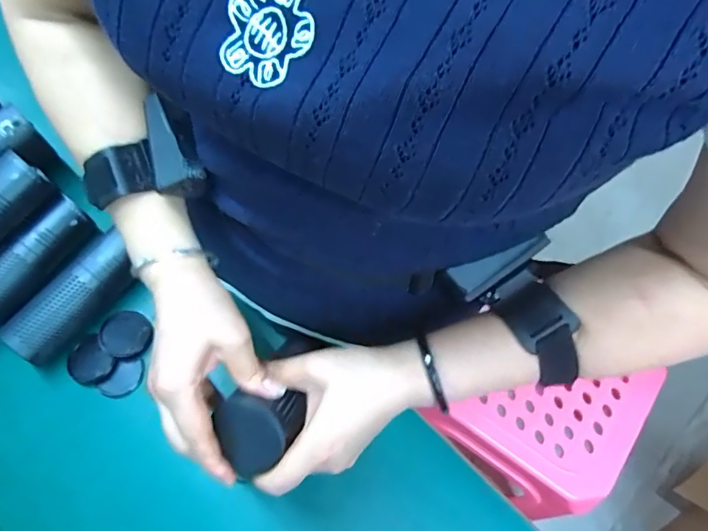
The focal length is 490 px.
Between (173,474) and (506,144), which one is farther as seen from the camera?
(173,474)

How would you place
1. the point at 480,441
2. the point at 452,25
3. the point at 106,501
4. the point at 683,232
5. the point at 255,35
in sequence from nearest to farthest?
the point at 452,25
the point at 255,35
the point at 683,232
the point at 106,501
the point at 480,441

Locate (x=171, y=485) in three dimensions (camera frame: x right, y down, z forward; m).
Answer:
(-0.181, 0.217, 0.467)

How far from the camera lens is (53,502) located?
0.447 meters

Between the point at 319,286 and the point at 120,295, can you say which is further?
the point at 120,295

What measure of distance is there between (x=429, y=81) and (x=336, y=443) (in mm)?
238

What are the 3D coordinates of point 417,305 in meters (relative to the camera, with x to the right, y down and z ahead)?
(0.047, 0.030, 0.374)

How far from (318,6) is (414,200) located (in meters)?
0.076

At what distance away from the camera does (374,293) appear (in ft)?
1.198

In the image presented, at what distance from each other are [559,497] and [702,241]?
0.607 m

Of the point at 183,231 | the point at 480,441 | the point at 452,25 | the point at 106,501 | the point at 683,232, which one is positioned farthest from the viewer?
the point at 480,441

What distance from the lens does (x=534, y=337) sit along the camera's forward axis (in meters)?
0.306

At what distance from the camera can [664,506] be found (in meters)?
1.152

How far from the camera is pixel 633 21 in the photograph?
5.50 inches

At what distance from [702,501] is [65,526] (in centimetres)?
101.5

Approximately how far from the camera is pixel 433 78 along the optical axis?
0.513 feet

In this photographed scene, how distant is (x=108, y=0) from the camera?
0.608 ft

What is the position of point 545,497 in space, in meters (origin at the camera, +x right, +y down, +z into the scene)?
(0.286, 0.351, 0.768)

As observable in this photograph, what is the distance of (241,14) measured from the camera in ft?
0.584

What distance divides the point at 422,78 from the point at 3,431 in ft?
1.706

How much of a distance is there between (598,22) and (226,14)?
0.123 metres

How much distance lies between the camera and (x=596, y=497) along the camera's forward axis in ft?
2.369
